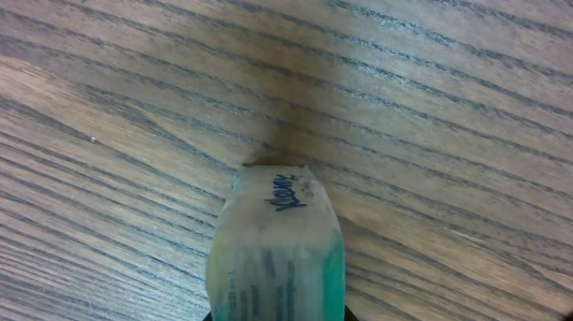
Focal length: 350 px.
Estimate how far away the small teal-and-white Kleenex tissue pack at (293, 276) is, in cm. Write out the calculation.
Physical span ≈ 2.8 cm
Opposite edges: (206, 276), (344, 276)
Span in pixels = 344 - 206 = 138 px
Depth = focal length · physical span / span in pixels = 350 · 2.8 / 138 = 7.1 cm
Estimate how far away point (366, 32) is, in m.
0.098
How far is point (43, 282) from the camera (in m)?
0.122
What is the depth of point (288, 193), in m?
0.085
